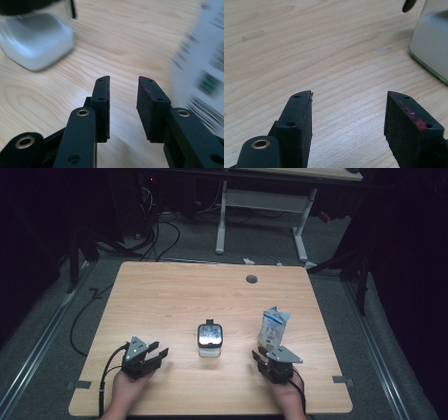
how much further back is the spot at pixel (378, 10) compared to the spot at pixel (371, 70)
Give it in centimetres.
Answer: 7.7 cm
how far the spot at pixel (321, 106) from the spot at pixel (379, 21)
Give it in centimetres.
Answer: 13.8 cm
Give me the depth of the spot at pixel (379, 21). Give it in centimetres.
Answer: 24.6 cm
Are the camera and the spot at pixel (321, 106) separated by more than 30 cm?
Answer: nope
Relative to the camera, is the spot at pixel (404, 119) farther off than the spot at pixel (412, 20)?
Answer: nope
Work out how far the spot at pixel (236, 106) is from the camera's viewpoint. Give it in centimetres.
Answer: 14.8 cm
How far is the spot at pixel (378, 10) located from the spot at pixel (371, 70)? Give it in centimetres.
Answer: 11.0 cm
